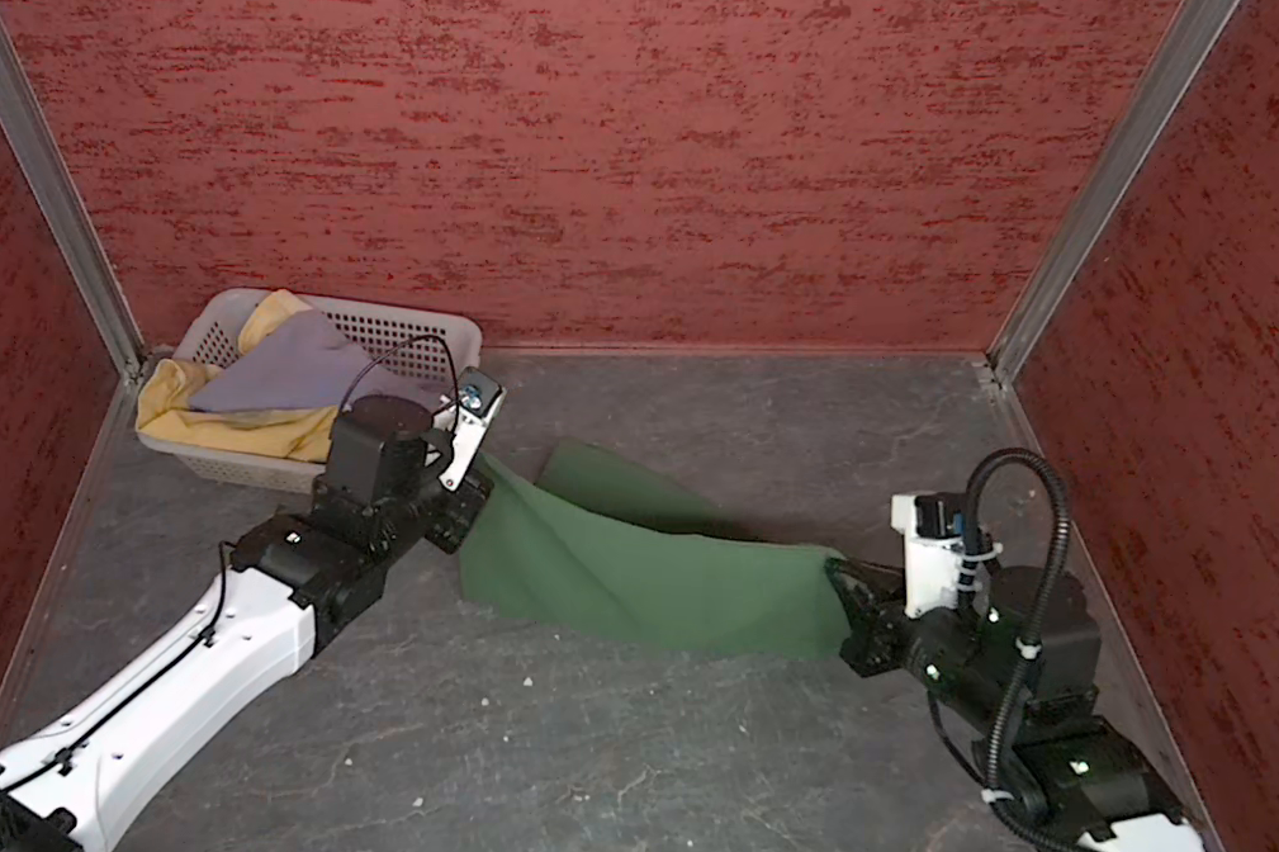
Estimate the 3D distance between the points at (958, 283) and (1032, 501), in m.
0.297
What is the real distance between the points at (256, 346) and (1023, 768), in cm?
92.7
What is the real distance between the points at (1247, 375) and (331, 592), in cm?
87.2
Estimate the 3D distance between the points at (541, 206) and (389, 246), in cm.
20.0
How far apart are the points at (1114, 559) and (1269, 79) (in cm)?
52.0
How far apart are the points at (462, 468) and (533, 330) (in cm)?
56.7
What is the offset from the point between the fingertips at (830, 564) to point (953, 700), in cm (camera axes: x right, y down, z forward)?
4.2, 7.8, -13.7
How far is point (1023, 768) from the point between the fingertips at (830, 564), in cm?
24.0
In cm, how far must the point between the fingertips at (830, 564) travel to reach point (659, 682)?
24.8
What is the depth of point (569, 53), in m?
0.949
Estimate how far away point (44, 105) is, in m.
1.004
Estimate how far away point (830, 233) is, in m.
1.130
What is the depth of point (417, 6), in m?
0.913
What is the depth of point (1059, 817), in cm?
55.2
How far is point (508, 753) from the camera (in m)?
0.894
